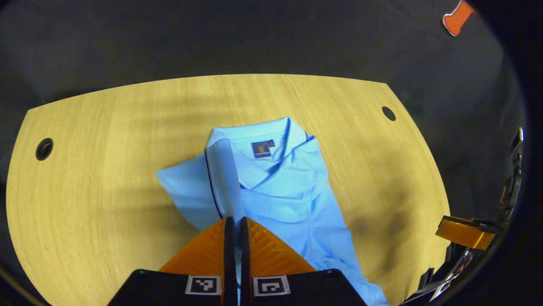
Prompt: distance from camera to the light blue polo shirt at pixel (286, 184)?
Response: approximately 10.9 inches

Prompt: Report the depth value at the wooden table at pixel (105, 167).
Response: approximately 8.6 inches

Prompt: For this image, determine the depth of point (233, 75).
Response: approximately 14.6 inches

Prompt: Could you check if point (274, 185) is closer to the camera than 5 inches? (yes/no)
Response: no

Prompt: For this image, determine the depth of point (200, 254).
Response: approximately 3.5 inches

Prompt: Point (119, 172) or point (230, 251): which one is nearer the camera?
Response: point (230, 251)

